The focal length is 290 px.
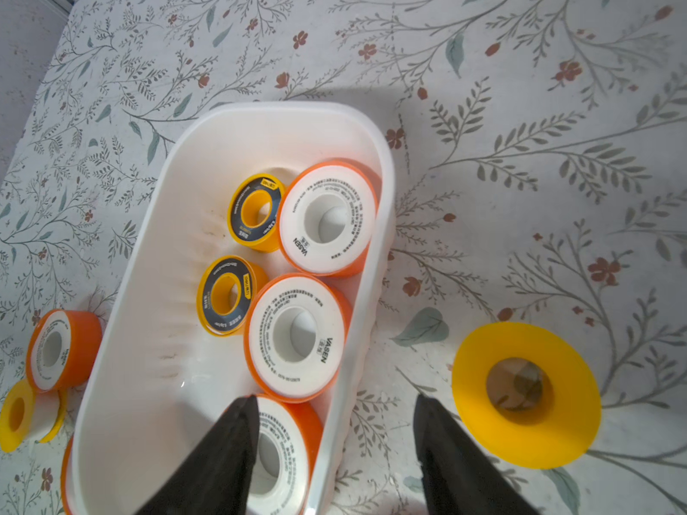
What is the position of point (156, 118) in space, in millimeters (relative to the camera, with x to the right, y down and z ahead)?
(-217, -150, 324)

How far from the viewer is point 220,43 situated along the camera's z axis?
0.31 m

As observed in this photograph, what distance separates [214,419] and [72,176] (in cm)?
36.8

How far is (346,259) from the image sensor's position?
177 mm

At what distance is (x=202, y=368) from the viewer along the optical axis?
229 millimetres

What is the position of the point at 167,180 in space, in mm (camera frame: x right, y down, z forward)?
(-122, -50, 195)

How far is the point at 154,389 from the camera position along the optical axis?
0.696ft

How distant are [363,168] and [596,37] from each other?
15.7 centimetres

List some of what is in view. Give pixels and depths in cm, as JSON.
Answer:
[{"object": "plain yellow spool", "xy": [524, 391], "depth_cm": 15.6}]

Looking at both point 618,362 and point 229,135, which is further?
point 229,135

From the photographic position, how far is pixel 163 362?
0.22 meters

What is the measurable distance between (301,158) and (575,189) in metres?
0.17

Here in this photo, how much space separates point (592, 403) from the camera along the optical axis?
12.6 cm

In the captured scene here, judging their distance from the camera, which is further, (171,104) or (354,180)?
(171,104)

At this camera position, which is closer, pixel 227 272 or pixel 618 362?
pixel 618 362

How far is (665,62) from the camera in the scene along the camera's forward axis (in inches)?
6.39

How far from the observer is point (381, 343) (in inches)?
7.33

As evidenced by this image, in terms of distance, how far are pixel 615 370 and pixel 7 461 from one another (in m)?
0.53
